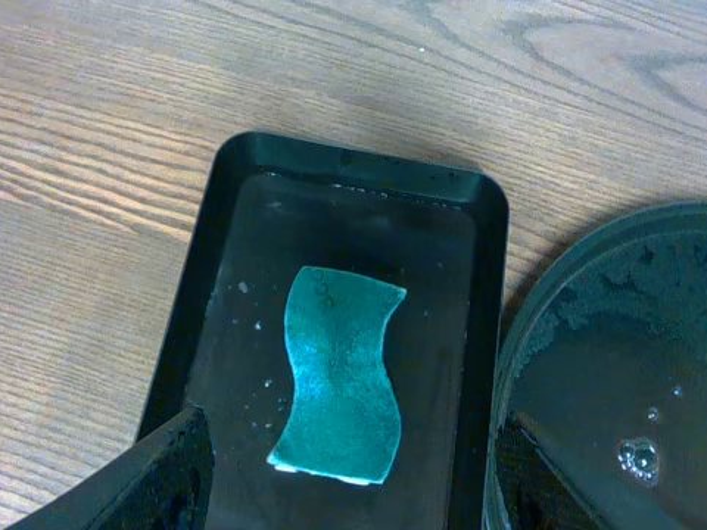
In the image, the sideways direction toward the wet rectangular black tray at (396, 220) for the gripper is right.
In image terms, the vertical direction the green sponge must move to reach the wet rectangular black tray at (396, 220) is up.
